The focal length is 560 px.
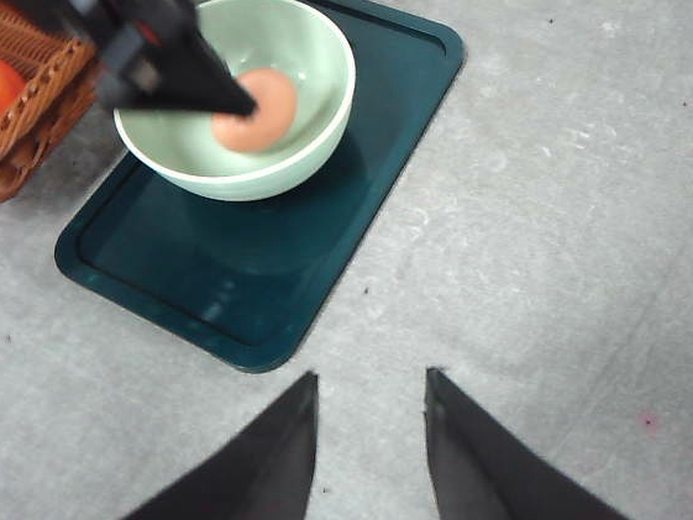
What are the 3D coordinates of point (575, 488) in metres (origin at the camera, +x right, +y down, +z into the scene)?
(0.032, 0.032, 0.077)

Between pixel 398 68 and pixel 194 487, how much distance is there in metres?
0.35

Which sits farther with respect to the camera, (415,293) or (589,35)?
(589,35)

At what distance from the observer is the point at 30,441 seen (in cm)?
30.1

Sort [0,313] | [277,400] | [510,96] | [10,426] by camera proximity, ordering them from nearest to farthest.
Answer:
[277,400], [10,426], [0,313], [510,96]

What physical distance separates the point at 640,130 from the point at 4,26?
0.46 m

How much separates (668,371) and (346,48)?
0.24m

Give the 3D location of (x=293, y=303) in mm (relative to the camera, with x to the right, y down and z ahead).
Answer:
(-30, 24, 315)

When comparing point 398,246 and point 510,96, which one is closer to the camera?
point 398,246

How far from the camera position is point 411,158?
35.2 cm

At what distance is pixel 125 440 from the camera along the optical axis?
0.30 m

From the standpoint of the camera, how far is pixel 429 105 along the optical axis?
1.181 ft

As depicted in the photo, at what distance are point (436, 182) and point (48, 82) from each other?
9.01 inches

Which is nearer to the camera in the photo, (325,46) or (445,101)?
(325,46)

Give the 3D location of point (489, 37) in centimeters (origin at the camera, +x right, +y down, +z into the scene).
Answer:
(10.1, -15.6, 38.8)

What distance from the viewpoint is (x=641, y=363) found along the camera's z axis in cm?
28.6

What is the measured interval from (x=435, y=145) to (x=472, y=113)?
3.5 centimetres

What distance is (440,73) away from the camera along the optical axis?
370 millimetres

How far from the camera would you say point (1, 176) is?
34.1 centimetres

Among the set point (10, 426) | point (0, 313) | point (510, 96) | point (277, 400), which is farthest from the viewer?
point (510, 96)

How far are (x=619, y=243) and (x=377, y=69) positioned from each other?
19.3cm

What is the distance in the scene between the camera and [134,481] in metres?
0.29

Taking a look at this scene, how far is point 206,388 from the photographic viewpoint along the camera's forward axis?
30.4 centimetres
